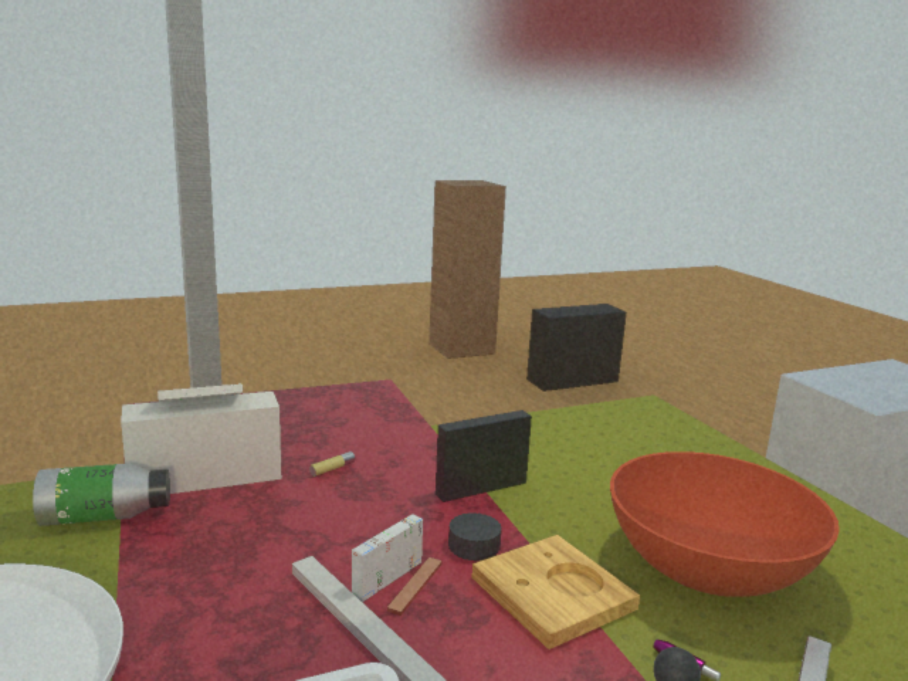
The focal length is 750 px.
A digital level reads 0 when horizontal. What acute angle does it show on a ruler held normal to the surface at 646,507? 40 deg
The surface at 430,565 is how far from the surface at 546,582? 3.4 inches
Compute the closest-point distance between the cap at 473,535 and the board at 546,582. 0.5 inches
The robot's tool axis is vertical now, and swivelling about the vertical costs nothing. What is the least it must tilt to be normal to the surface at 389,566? 90 deg
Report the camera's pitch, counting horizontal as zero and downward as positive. 18 deg
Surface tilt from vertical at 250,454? 0 deg
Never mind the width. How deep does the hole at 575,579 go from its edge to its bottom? 0.3 inches
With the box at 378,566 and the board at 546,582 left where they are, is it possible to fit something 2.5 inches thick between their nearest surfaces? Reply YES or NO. NO
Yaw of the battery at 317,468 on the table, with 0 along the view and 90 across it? 45 deg
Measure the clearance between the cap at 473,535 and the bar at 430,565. 0.6 inches
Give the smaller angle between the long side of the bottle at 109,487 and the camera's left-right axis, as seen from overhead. 14 deg
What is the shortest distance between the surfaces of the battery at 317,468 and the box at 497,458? 3.6 inches
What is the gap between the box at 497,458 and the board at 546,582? 3.8 inches
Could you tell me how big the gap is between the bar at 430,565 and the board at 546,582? 1.0 inches
